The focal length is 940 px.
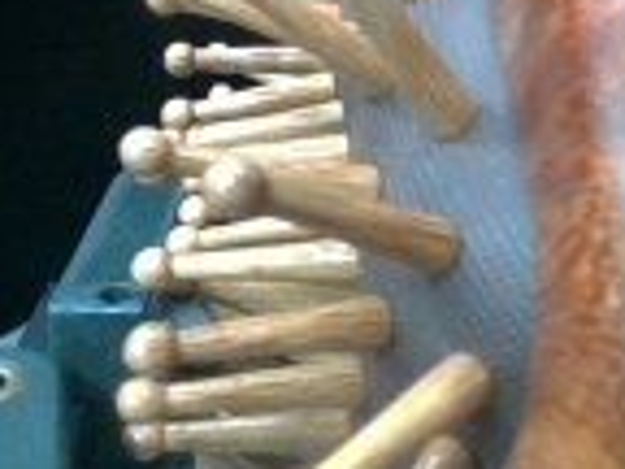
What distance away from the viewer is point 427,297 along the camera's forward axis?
87 mm

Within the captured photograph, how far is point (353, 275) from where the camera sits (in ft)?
0.312

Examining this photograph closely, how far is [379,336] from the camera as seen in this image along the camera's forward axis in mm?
90

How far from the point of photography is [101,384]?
89 millimetres

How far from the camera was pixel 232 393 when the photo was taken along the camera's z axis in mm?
88

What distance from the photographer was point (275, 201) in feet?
0.255

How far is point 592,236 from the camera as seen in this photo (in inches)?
2.40

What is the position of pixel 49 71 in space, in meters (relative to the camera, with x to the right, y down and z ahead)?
(-0.325, -0.202, 1.147)

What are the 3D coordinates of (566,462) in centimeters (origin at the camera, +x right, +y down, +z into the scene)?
(1.6, 1.4, 6.1)

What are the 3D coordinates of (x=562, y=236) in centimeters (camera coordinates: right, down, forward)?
(1.7, 0.0, 6.3)

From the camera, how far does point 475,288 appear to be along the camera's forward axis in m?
0.082

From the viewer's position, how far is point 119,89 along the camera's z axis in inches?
47.46
